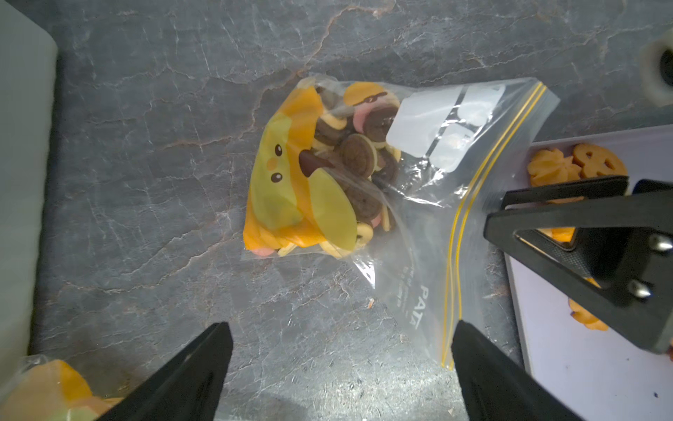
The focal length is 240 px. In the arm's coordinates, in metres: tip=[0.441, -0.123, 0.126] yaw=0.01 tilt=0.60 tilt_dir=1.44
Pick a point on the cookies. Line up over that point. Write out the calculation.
Cookies: pixel (359, 154)
Where the gripper would land: (327, 282)
Error right in the image ≈ 0.018 m
Error up in the image ≈ 0.088 m
Image right, in the arm's axes = (cos(yaw), sin(yaw)) = (cos(0.01), sin(0.01)) = (1.000, 0.010)
Image up, in the arm's axes = (-sin(yaw), cos(yaw)) = (-0.010, 1.000)
Move = error right × image right + error up × image up = 0.018 × (1.000, 0.010) + 0.088 × (-0.010, 1.000) = (0.017, 0.088) m
Target = tip + move = (0.441, -0.123) + (0.017, 0.088) = (0.458, -0.035) m
Distance to move = √(0.017² + 0.088²) = 0.090 m
Lined up before the move (within 0.02 m)? 0.090 ≥ 0.02, so no
